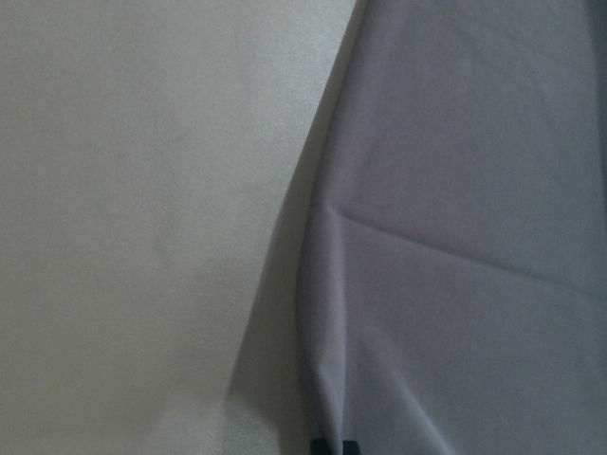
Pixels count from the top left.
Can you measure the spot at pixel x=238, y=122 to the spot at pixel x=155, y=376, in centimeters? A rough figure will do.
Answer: 10
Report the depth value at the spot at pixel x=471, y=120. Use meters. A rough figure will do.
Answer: 0.23
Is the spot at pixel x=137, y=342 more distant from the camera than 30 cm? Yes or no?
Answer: no
